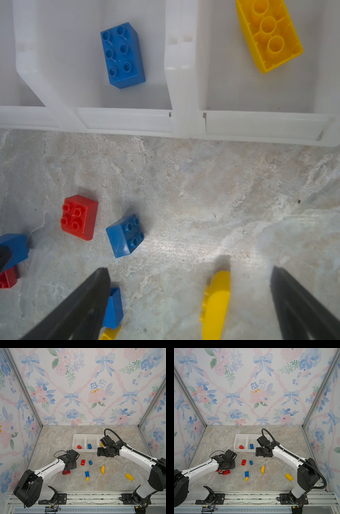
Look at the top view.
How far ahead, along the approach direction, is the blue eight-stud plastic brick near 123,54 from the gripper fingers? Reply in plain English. 14.9 cm or so.
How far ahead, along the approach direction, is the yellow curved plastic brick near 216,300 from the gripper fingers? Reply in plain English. 4.8 cm or so.
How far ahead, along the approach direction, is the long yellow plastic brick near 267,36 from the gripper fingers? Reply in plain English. 12.5 cm or so.
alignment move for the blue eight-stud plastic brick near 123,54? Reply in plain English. Translate 6.3 cm left and 9.8 cm up.
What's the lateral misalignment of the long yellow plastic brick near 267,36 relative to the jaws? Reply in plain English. Roughly 6.5 cm right for the long yellow plastic brick near 267,36.
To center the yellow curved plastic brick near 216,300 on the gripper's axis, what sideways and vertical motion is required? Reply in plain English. The move is 2.5 cm right and 10.0 cm down.
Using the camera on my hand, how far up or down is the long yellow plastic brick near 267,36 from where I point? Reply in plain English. Shift 10.9 cm up to line up.
